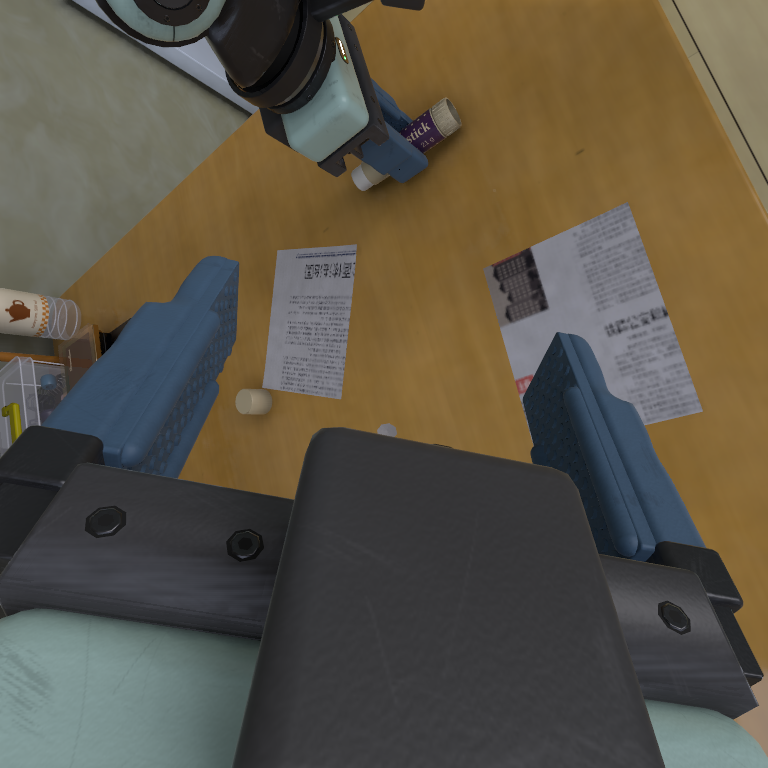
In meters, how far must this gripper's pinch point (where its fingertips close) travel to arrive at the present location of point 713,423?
0.25

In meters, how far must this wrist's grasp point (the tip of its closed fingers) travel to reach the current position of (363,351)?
0.29

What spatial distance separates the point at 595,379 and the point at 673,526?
0.05m

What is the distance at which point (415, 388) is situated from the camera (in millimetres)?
420

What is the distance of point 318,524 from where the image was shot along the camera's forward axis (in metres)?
0.05

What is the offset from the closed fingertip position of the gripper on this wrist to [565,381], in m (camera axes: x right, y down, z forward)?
(0.047, 0.014, -0.019)

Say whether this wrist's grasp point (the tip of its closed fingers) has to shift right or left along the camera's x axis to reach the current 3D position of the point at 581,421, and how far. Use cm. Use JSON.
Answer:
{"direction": "right", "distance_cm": 4.5}

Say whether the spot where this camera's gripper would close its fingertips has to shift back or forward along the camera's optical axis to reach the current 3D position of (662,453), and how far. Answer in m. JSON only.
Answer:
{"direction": "forward", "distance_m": 0.160}

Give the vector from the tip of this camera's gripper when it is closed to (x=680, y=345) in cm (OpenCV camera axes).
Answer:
(18.1, -0.9, 15.8)

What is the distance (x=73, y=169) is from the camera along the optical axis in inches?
36.96

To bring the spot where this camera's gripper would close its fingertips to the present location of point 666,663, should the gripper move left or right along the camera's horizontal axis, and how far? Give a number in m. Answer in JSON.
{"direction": "right", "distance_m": 0.034}

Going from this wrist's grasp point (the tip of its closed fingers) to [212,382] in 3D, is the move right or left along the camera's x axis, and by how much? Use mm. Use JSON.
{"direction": "left", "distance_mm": 49}

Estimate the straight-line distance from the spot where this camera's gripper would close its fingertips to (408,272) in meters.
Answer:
0.28

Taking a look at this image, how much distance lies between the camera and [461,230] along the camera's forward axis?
0.40 meters

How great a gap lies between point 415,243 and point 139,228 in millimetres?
429

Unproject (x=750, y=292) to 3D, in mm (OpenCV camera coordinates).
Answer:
(214, -53, 297)

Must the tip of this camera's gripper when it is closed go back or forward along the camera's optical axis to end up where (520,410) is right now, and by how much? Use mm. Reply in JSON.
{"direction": "forward", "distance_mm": 212}

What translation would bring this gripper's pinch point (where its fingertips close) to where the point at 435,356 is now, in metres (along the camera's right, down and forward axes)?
(0.039, -0.007, 0.254)

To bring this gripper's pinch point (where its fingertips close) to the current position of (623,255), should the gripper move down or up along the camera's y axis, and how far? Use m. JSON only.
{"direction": "up", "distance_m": 0.070}

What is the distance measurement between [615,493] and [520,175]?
0.33m
